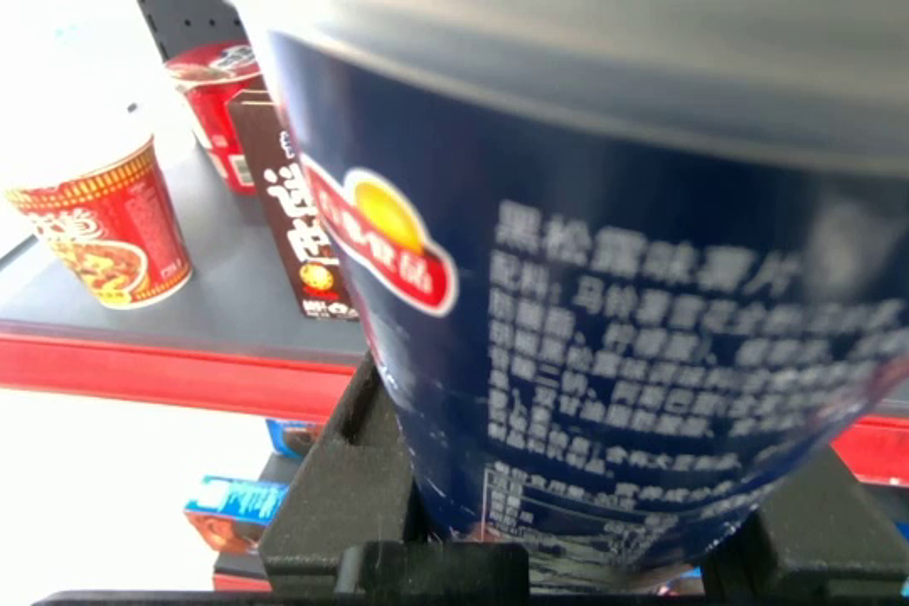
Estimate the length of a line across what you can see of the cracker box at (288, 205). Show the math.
Real span ≈ 14.5 cm
Edges: (246, 89), (330, 316)
Span in the image = √((330 - 246)² + (316 - 89)²) = 242 px
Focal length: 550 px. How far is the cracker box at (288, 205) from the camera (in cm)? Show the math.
Depth = focal length · real span / span in the image = 550 · 14.5 / 242 = 33.0 cm
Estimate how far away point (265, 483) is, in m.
0.62
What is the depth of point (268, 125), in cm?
27.3
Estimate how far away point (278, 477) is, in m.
0.70
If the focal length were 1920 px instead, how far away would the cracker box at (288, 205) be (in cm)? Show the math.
Depth = focal length · real span / span in the image = 1920 · 14.5 / 242 = 115.0 cm
